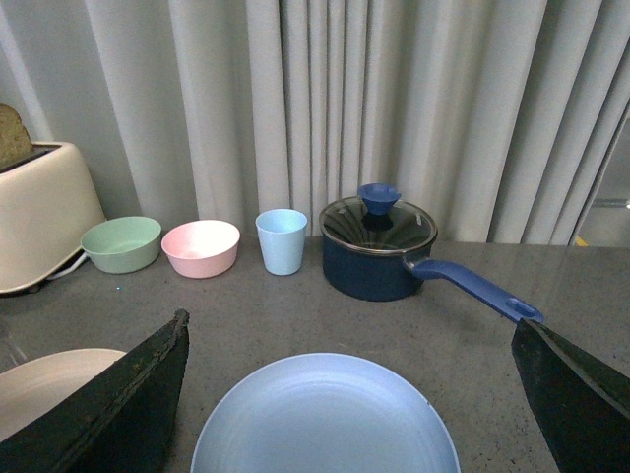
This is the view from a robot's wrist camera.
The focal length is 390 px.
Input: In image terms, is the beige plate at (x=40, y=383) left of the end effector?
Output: Yes.
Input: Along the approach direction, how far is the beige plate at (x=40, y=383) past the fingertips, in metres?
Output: I'd say 0.195 m.
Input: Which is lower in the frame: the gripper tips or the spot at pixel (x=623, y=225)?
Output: In the frame, the gripper tips appear lower than the spot at pixel (x=623, y=225).
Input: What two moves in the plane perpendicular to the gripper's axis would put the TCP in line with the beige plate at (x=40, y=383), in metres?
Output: It's 0.291 m to the left and 0.257 m down.
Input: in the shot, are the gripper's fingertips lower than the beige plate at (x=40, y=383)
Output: No.
